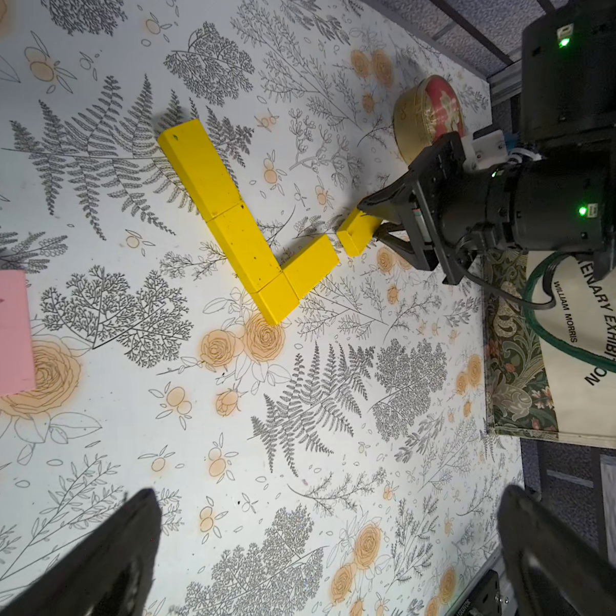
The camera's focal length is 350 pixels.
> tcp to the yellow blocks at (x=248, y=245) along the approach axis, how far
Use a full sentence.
Projected onto the approach axis, the distance from the fingertips to the yellow blocks at (x=248, y=245) comes to 19.5 centimeters.
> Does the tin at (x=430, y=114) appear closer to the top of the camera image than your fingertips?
Yes.
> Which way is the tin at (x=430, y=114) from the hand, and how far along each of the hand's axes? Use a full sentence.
In gripper coordinates, the offset from the fingertips to the tin at (x=430, y=114) is 12.1 centimeters to the right, 9.2 centimeters up and 38.3 centimeters forward.
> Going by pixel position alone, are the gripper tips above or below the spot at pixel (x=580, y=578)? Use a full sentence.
The gripper tips appear above the spot at pixel (x=580, y=578) in the image.
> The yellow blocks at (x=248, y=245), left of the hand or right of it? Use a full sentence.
Relative to the end effector, the yellow blocks at (x=248, y=245) falls on the left.
